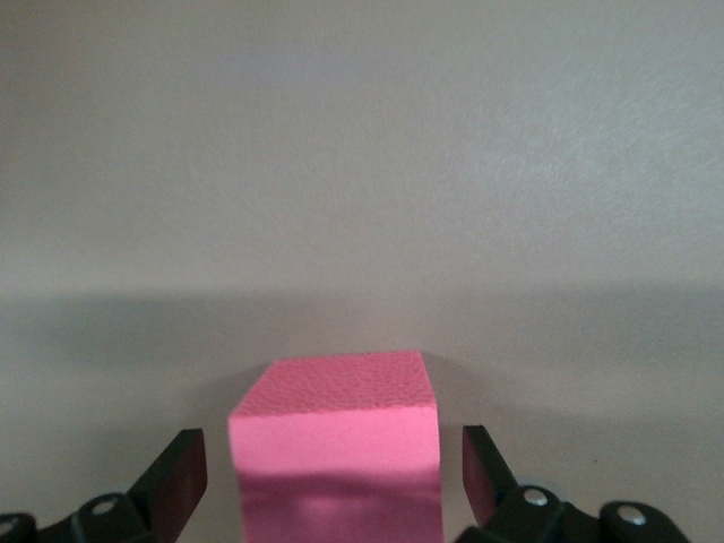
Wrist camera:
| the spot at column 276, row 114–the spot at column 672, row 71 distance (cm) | 16 |
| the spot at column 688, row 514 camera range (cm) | 18 |
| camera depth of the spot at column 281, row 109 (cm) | 18 |
